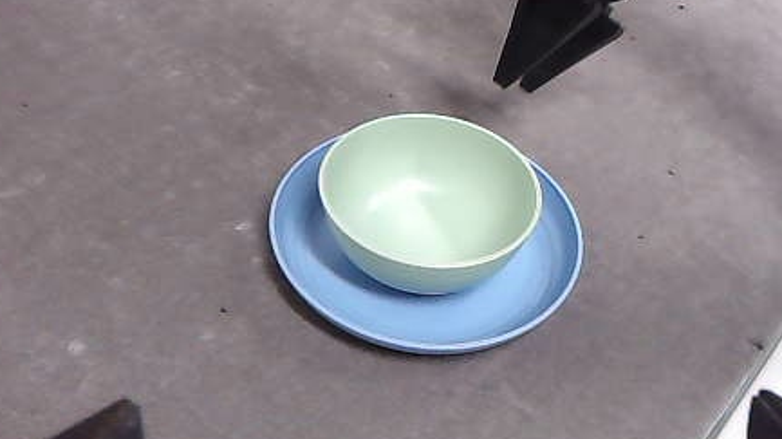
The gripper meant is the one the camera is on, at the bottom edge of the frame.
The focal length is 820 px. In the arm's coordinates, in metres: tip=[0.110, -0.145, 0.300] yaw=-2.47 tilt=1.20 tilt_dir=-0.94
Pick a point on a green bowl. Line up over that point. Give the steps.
Green bowl: pixel (432, 201)
Where the gripper would land: below the image
Gap right in the image ≈ 0.011 m
Gap up in the image ≈ 0.356 m
Image right, in the arm's axes = (cos(yaw), sin(yaw)) = (cos(-2.47), sin(-2.47)) = (-0.783, -0.622)
Image up, in the arm's axes = (-sin(yaw), cos(yaw)) = (0.622, -0.783)
Move = gap right × image right + gap up × image up = 0.011 × (-0.783, -0.622) + 0.356 × (0.622, -0.783) = (0.213, -0.286) m
Target = tip + move = (0.110, -0.145) + (0.213, -0.286) = (0.323, -0.431) m
Length of the move = √(0.213² + (-0.286)²) = 0.357 m
Already lined up (within 0.02 m)? 0.357 ≥ 0.02, so no
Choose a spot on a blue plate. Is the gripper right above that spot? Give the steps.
Blue plate: pixel (477, 318)
Where the gripper would land: below the image
Gap right in the image ≈ 0.040 m
Gap up in the image ≈ 0.259 m
Image right, in the arm's axes = (cos(yaw), sin(yaw)) = (cos(-2.47), sin(-2.47)) = (-0.783, -0.622)
Image up, in the arm's axes = (-sin(yaw), cos(yaw)) = (0.622, -0.783)
Move = gap right × image right + gap up × image up = 0.040 × (-0.783, -0.622) + 0.259 × (0.622, -0.783) = (0.130, -0.228) m
Target = tip + move = (0.110, -0.145) + (0.130, -0.228) = (0.240, -0.373) m
Length of the move = √(0.130² + (-0.228)²) = 0.262 m
Lined up (within 0.02 m)? 0.262 ≥ 0.02, so no
